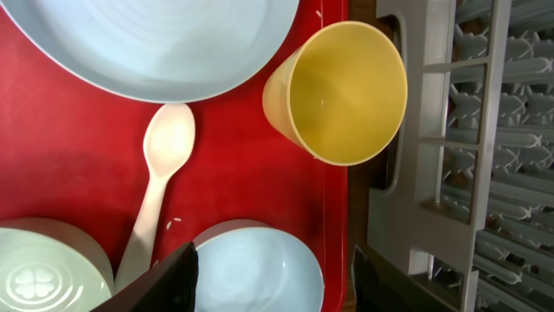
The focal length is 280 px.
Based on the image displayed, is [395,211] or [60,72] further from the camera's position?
[395,211]

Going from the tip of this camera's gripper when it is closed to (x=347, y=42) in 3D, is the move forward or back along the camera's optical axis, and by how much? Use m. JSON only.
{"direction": "forward", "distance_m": 0.068}

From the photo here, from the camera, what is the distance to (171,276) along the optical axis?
0.073 meters

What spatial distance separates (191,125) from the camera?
19.8 centimetres

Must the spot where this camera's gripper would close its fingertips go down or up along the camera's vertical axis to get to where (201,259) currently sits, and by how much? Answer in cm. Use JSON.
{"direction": "down", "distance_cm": 4.8}

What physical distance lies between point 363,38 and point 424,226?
146 mm

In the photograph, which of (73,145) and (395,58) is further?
(73,145)

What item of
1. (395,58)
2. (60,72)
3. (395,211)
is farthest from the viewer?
(395,211)

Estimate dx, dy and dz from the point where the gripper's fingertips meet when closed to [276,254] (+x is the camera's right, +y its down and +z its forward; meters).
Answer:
(0.000, 0.050, 0.147)

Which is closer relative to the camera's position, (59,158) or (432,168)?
(59,158)

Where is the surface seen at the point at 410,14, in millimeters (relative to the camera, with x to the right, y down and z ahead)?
(99, -106, 206)

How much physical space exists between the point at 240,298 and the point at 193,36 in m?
0.213

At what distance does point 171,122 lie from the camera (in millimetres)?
194

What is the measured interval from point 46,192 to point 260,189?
14.9cm

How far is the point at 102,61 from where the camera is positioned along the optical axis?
7.14 inches

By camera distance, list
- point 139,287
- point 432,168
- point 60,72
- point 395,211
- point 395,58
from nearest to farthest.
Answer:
1. point 139,287
2. point 395,58
3. point 60,72
4. point 432,168
5. point 395,211

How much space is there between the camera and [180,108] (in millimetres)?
193

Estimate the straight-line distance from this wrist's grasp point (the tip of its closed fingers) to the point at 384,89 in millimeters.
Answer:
127

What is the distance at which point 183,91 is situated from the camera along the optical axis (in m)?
0.193

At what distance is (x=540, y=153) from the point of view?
0.961ft

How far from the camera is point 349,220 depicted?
0.268m

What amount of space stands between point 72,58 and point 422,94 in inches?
9.26

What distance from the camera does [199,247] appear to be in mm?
179

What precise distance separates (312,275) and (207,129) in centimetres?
13.8

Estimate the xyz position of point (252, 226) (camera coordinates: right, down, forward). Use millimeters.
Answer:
(-17, 48, 195)

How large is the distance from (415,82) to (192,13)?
16.9 centimetres

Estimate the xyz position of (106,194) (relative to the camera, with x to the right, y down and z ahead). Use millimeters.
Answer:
(-122, 27, 199)
